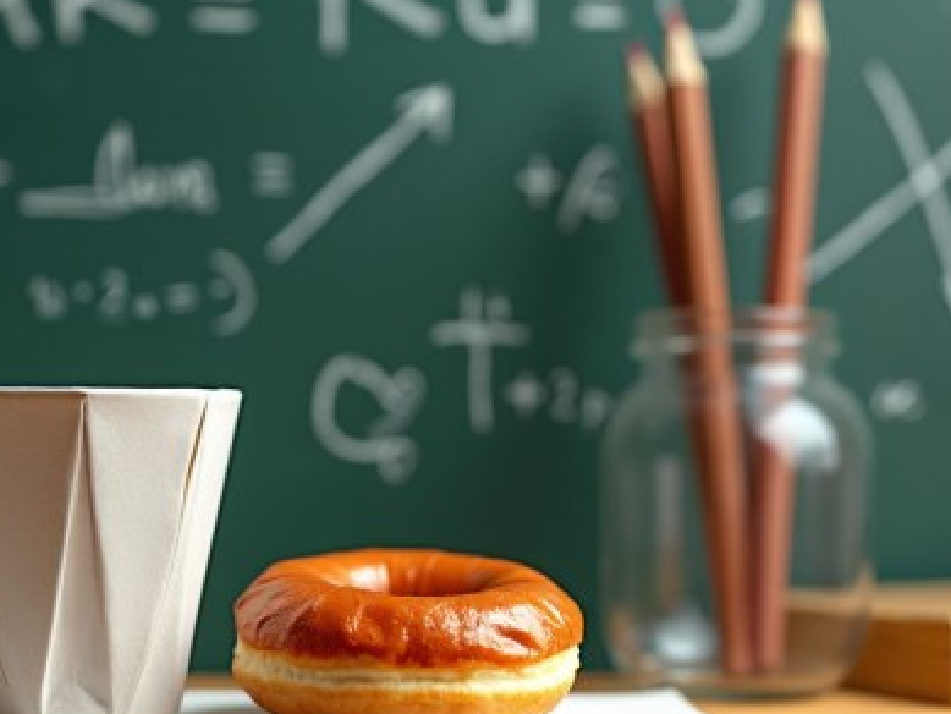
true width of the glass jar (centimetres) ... 7.9
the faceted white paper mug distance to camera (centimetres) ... 68.0
